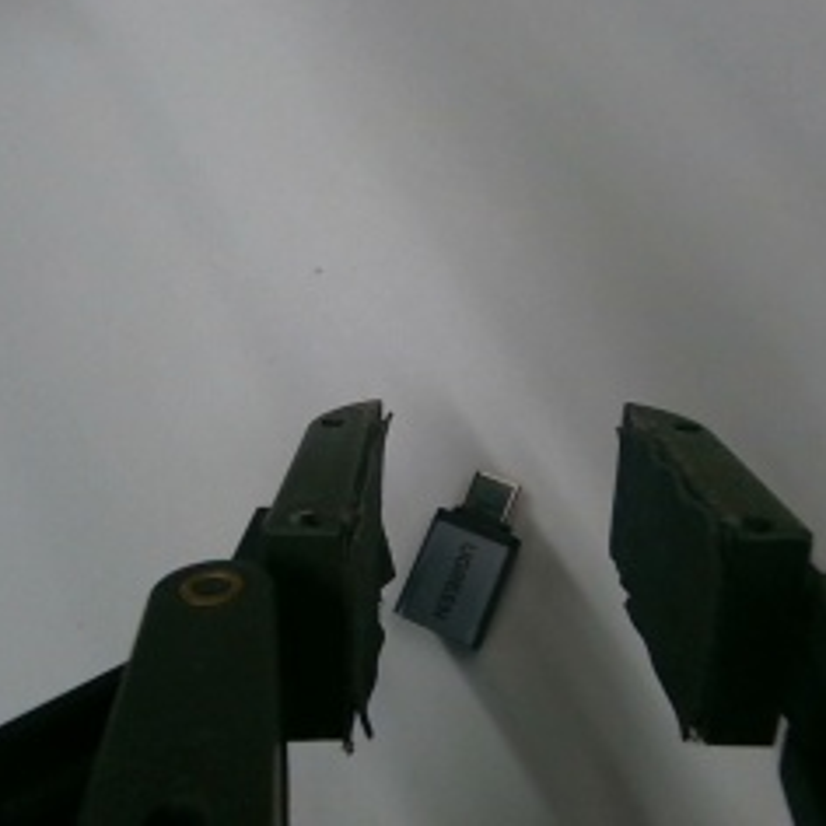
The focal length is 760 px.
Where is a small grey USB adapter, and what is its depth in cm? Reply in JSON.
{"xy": [467, 558], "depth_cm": 11.9}
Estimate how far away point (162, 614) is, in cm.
6.4
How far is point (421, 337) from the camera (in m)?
0.140
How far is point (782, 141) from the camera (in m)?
0.146
